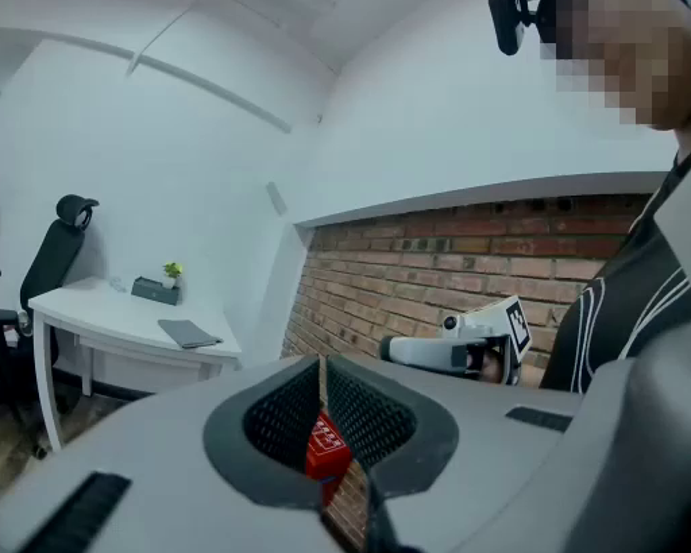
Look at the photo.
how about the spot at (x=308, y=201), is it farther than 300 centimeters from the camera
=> nope
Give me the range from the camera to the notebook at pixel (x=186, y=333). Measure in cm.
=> 61.0
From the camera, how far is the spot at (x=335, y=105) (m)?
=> 1.248
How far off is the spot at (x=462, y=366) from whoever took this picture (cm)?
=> 17.0
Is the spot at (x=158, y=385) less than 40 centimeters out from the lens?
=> nope
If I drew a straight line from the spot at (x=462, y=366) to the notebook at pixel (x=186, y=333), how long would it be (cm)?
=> 82.0
